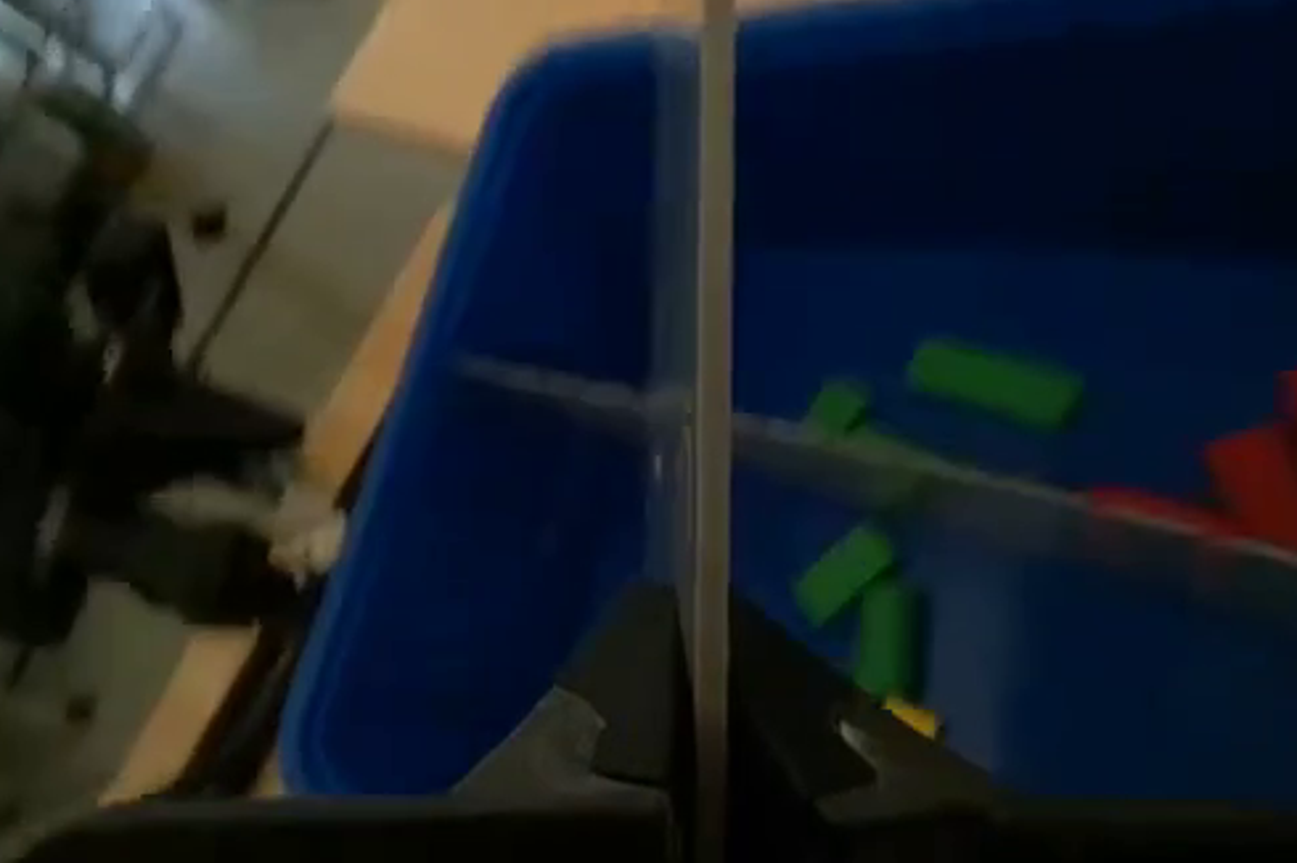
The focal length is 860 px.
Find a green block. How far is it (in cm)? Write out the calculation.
Location: (1028, 390)
Edge pixels: (913, 359), (1076, 406)
Span in the image = √((1076 − 913)² + (406 − 359)²) = 170 px
Actual span ≈ 9.3 cm
Distance = focal length × actual span ÷ span in the image = 860 × 9.3 ÷ 170 = 47.0 cm
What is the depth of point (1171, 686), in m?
0.409
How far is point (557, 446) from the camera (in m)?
0.568
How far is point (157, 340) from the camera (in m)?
0.371
